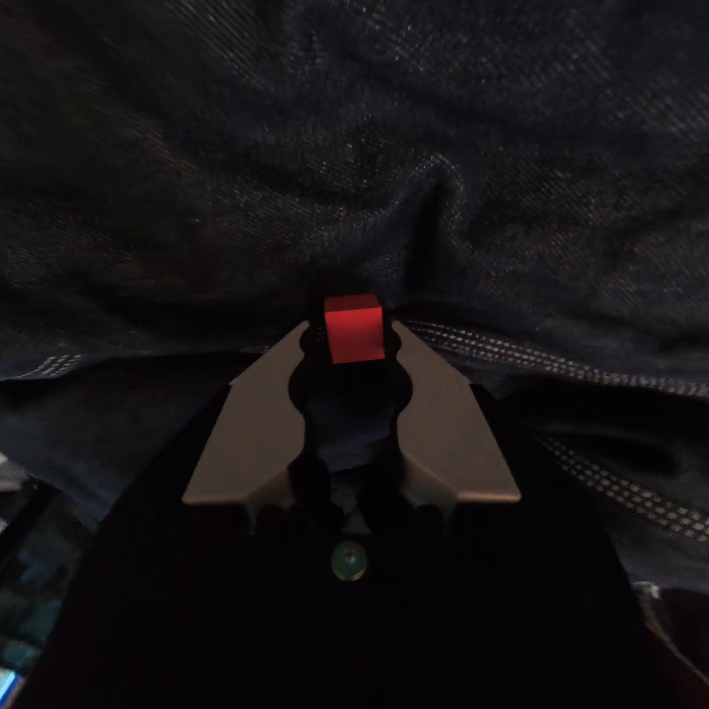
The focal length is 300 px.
Could you estimate how far the small red cube at pixel column 353, row 330 is from the camera? Answer in a sentence.
=> Looking through the camera, the small red cube at pixel column 353, row 330 is about 13.0 centimetres away.
Tell me if point column 290, row 359 is beyond 6 centimetres from the camera. Answer yes or no.
=> yes
What is the depth value of point column 274, row 37? Answer in a sentence.
=> The camera is separated from point column 274, row 37 by 7.9 centimetres.
Find the difference in distance from the camera, point column 62, row 499 versus point column 193, row 144. Answer in a sentence.
=> The additional distance from the camera to point column 62, row 499, beyond point column 193, row 144, is 138.9 centimetres.
Which has the larger distance to the camera, point column 343, row 0 or point column 700, row 351? Answer in a sentence.
=> Looking at point column 343, row 0 and point column 700, row 351, the one further back is point column 700, row 351.
What is the Euclidean distance between point column 290, row 359 and the small red cube at pixel column 353, row 330? Answer in a sentence.
=> The distance from point column 290, row 359 to the small red cube at pixel column 353, row 330 is 3.6 centimetres.
Kindly provide the distance between point column 193, row 144 and point column 441, row 70. Answer in a sentence.
=> The vector from point column 193, row 144 to point column 441, row 70 has a length of 8.0 centimetres.
What distance separates point column 441, row 70 from the camera? Answer in a sentence.
=> From the viewpoint of this photo, point column 441, row 70 is 8.2 centimetres away.
